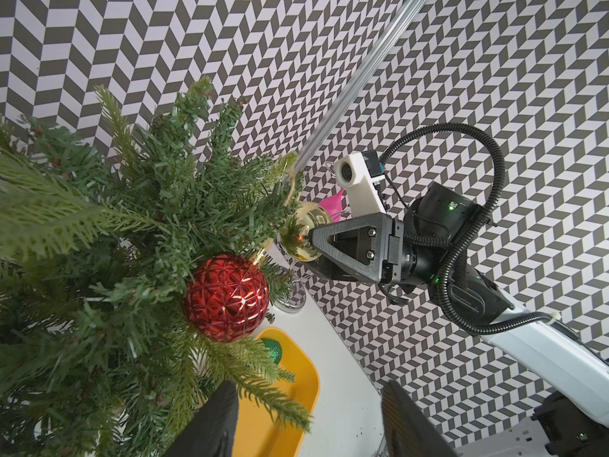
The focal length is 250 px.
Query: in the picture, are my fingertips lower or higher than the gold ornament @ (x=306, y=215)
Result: The fingertips are lower in the picture.
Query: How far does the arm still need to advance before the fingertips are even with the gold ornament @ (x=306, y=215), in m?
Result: About 0.173 metres along the axis.
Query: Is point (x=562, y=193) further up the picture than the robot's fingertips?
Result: Yes.
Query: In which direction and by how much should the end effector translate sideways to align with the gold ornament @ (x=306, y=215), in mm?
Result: 12 millimetres right.
